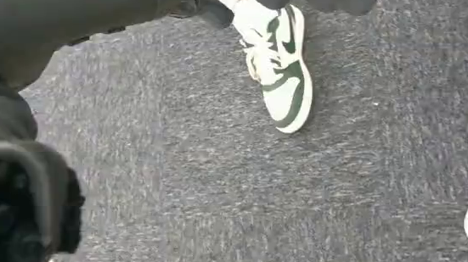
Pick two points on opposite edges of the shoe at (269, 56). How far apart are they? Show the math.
Real span ~ 10.3 cm
Endpoints: (248, 67), (302, 42)
Apparent span = sqrt((302 - 248)**2 + (67 - 42)**2) = 60 px
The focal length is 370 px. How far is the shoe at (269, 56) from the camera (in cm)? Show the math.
Distance = focal length * real span / apparent span = 370 * 10.3 / 60 = 63.5 cm
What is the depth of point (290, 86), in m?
0.607
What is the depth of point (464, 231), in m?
0.482
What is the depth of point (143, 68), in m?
0.854
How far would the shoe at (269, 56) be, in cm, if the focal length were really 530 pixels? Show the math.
Distance = focal length * real span / apparent span = 530 * 10.3 / 60 = 91.0 cm
